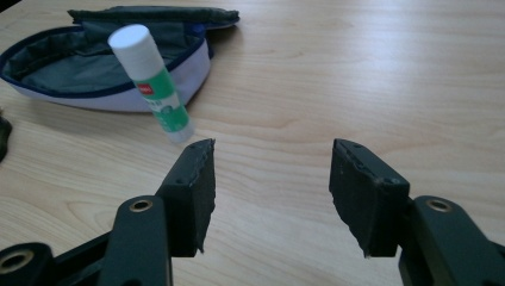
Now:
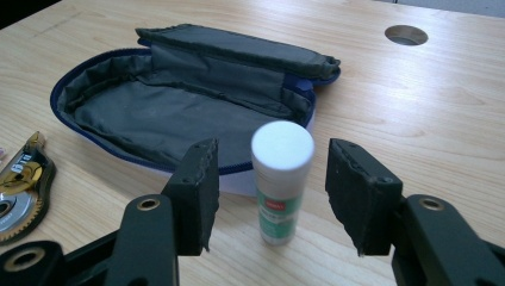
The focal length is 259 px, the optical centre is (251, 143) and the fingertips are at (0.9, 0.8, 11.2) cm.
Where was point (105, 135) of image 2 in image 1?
[45, 89]
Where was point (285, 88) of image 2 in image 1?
[187, 35]
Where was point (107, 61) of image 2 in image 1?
[46, 39]
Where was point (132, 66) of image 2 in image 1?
[69, 42]
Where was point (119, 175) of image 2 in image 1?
[64, 122]
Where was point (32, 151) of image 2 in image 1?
out of view
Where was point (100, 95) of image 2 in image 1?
[44, 68]
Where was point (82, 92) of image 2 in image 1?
[27, 65]
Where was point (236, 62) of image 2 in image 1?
[147, 21]
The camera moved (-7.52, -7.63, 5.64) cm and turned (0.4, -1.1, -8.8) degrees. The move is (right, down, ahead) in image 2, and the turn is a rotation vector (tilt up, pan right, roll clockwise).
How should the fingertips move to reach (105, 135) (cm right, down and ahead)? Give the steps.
Same point in image 1: (45, 89)
Lens distortion: small
With the camera's turn undone = (45, 89) rotated by (-0.4, 1.1, 8.8) degrees = (64, 62)
Parallax in y = 62 - 135 = -73 px
Pixels from centre = 62 - 143 = -81 px
Depth = (focal length · move down - pixels from centre · move ahead) / parallax = (259 · (-7.63) - (-81) · 5.64) / (-73) = (-1976.17 - (-456.84)) / (-73) = -1519.33 / (-73) = 20.8 cm
Right of the camera = (x - centre x) · depth / focal length = (105 - 251) · 20.8 / 259 = -11.7 cm
Down from the camera = (y - centre y) · depth / focal length = (135 - 143) · 20.8 / 259 = -0.6 cm
Offset = (right, down, depth) - fingertips = (-11.7, -0.6, 20.8) - (0.9, 0.8, 11.2) = (-12.6, -1.4, 9.6) cm
Between the fingers? no
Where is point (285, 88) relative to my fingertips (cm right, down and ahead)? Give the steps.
Same point in image 1: (187, 35)
Lens distortion: small
With the camera's turn undone = (187, 35) rotated by (-0.4, 1.1, 8.8) degrees = (209, 29)
Parallax in x = 209 - 285 = -76 px
Pixels from centre = 209 - 251 = -42 px
Depth = (focal length · move right - pixels from centre · move ahead) / parallax = (259 · (-7.52) - (-42) · 5.64) / (-76) = (-1947.68 - (-236.88)) / (-76) = -1710.8 / (-76) = 22.5 cm
Right of the camera = (x - centre x) · depth / focal length = (285 - 251) · 22.5 / 259 = 3.0 cm
Down from the camera = (y - centre y) · depth / focal length = (88 - 143) · 22.5 / 259 = -4.8 cm
Offset = (right, down, depth) - fingertips = (3.0, -4.8, 22.5) - (0.9, 0.8, 11.2) = (2.1, -5.6, 11.3) cm
Between the fingers? no
